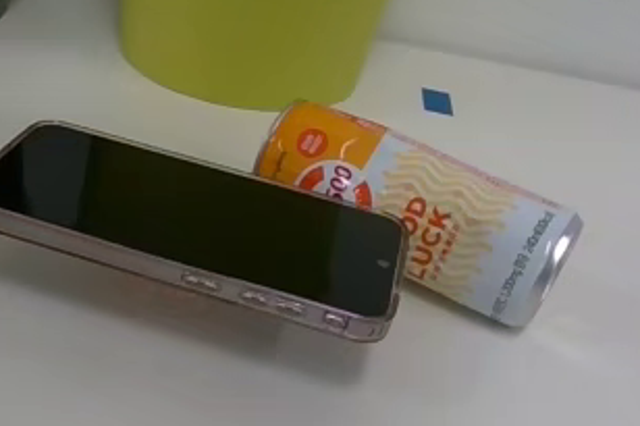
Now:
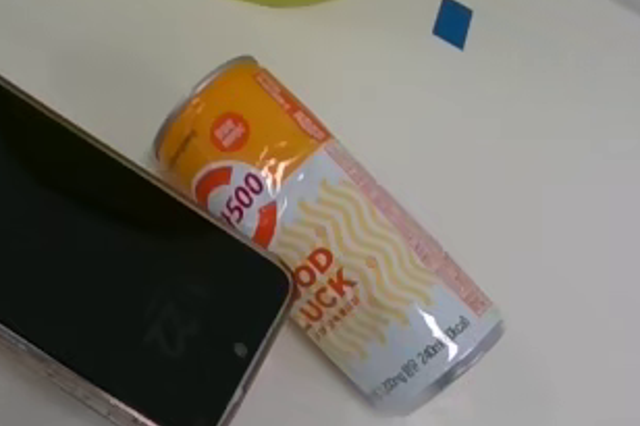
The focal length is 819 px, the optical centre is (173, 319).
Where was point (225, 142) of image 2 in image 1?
[311, 150]
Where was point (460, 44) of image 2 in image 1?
[449, 112]
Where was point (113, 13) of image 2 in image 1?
[180, 131]
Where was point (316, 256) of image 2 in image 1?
[412, 206]
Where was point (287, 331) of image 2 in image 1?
[405, 294]
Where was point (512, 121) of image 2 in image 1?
[513, 150]
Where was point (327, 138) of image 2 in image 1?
[386, 130]
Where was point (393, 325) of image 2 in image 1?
[494, 232]
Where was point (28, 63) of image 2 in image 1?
hidden
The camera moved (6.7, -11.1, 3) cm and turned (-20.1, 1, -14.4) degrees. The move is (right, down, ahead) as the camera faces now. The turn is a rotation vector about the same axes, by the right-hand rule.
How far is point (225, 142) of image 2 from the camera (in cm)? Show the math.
Same point in image 1: (311, 150)
Lens distortion: small
Corrected for the turn = (311, 150) rotated by (20.1, -1, 14.4) degrees = (397, -136)
Shift in y = -136 − 142 = -278 px
Pixels from centre = -136 − 319 = -455 px
Depth = (focal length × move down − pixels from centre × move ahead) ÷ shift = (819 × (-11.1) − (-455) × 3) ÷ (-278) = (-9090.9 − (-1365)) ÷ (-278) = -7725.9 ÷ (-278) = 27.8 cm
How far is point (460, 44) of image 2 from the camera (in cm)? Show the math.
Same point in image 1: (449, 112)
Lens distortion: small
Corrected for the turn = (449, 112) rotated by (20.1, -1, 14.4) degrees = (562, -141)
Shift in y = -141 − 44 = -185 px
Pixels from centre = -141 − 319 = -460 px
Depth = (focal length × move down − pixels from centre × move ahead) ÷ shift = (819 × (-11.1) − (-460) × 3) ÷ (-185) = (-9090.9 − (-1380)) ÷ (-185) = -7710.9 ÷ (-185) = 41.7 cm
